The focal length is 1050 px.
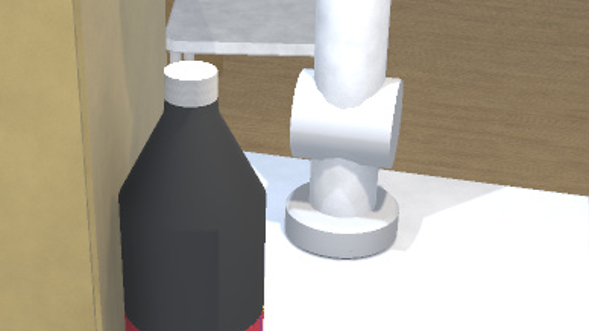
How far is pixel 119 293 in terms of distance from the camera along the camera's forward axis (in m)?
0.657

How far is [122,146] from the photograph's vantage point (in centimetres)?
65.1

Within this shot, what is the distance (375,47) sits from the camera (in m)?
0.945

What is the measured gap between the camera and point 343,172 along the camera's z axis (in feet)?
3.279

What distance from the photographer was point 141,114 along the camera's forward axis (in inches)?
28.60

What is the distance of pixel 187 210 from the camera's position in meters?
0.588
